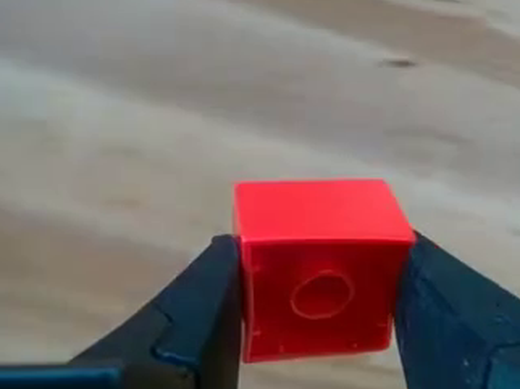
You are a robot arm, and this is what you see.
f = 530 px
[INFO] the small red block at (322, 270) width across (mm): 29
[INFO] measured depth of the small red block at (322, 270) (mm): 94
